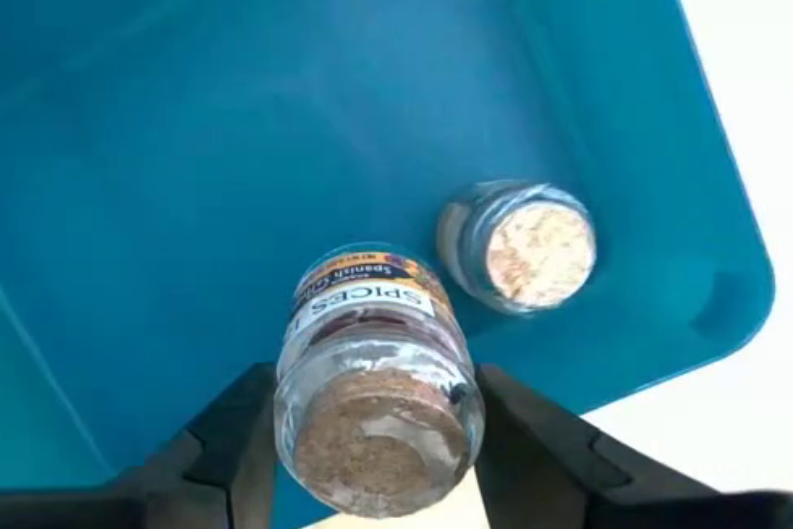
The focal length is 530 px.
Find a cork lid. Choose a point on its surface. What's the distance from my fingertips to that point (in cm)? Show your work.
Where the fingertips would meet: at (380, 383), depth ≈ 10.9 cm
Cork lid: at (377, 435), depth ≈ 8.6 cm
Forward = object depth − fingertip depth = 8.6 − 10.9 = -2.3 cm
Right of the fingertips ≈ -0.3 cm
Down from the fingertips ≈ 0.5 cm
Distance = √(forward² + right² + down²) = √((-2.3)² + (-0.3)² + 0.5²) = 2.4 cm
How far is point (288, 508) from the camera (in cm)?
16.6
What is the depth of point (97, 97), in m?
0.203
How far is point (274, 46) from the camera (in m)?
0.197
